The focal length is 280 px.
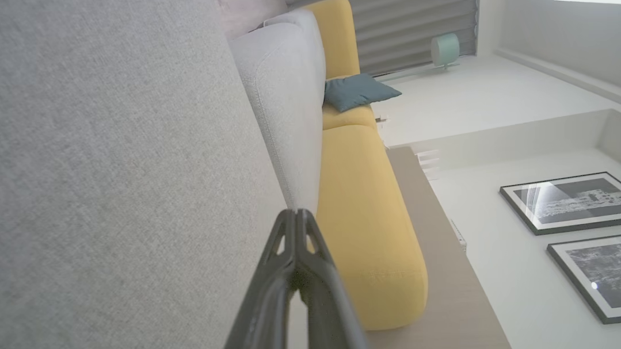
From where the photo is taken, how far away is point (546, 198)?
163.6 centimetres

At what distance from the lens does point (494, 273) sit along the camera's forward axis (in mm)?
1326

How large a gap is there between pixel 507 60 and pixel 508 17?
1.669 ft

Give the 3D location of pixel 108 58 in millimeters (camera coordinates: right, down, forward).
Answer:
(-124, -72, 167)

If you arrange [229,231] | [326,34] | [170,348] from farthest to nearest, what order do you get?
[326,34]
[229,231]
[170,348]

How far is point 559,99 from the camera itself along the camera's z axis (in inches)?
82.58

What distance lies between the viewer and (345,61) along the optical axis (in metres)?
2.735

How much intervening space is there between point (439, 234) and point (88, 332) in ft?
4.386

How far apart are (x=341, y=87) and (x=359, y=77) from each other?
0.225 m

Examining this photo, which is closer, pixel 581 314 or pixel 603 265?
pixel 581 314

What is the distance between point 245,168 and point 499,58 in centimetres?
384.0

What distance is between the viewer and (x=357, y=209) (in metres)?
1.029

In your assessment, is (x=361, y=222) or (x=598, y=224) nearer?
(x=361, y=222)

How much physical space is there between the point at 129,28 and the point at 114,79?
4.9 centimetres

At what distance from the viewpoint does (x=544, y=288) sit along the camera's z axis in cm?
121.1

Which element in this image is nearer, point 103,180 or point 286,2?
point 103,180

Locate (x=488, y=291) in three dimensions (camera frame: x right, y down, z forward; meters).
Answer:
(0.802, 0.526, 1.255)

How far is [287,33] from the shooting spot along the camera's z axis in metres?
1.129

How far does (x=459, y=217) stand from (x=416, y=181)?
35.3cm

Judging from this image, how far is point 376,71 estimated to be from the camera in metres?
3.702

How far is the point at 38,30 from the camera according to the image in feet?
0.423

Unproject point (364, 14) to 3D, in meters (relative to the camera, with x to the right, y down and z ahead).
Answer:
(0.613, -1.848, 3.383)

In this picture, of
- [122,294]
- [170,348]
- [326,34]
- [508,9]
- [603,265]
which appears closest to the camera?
[122,294]
